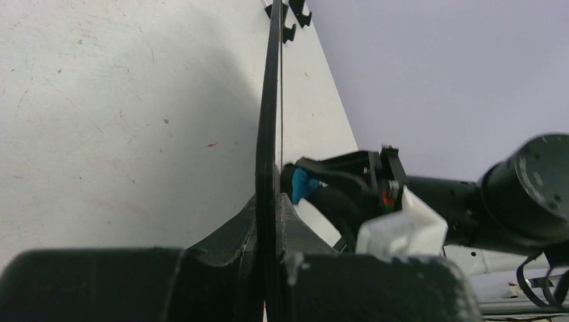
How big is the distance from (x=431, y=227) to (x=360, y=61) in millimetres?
665

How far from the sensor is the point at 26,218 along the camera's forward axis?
0.16m

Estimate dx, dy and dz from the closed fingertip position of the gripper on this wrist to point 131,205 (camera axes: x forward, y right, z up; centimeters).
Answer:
(6.8, -10.8, -1.4)

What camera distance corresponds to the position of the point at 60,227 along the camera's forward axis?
0.578 feet

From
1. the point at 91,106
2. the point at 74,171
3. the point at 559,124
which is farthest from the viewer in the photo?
the point at 559,124

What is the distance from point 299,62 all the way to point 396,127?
0.31 metres

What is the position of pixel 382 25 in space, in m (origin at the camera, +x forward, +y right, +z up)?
(0.710, 0.245, 0.342)

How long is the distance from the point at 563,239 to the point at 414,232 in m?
0.11

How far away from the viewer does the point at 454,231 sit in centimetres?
22.7

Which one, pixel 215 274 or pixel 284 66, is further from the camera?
pixel 284 66

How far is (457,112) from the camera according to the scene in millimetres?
662

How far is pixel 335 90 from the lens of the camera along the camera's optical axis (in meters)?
0.75

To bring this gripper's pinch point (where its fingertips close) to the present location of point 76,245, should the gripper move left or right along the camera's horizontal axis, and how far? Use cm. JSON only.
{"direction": "left", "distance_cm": 12.5}

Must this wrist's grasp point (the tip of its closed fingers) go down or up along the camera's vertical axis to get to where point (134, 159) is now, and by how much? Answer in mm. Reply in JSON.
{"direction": "up", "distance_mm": 21}

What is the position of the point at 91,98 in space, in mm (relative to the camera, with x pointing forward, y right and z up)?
(215, -143, 49)

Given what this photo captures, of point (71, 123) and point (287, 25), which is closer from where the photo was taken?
point (71, 123)

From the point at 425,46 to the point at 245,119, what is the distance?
1.737ft

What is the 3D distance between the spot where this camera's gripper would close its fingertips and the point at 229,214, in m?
0.16

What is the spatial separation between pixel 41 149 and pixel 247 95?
253mm

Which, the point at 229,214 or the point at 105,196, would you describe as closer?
the point at 105,196

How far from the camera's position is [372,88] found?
74.6cm

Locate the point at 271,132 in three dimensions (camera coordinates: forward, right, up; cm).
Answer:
(10.3, -0.4, 1.1)

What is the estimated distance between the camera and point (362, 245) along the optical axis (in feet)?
0.56

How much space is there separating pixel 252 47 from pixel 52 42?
28.8cm

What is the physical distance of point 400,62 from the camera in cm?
70.4

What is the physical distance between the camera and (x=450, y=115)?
67.1 centimetres

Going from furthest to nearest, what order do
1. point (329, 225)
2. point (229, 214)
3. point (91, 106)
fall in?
point (329, 225), point (229, 214), point (91, 106)
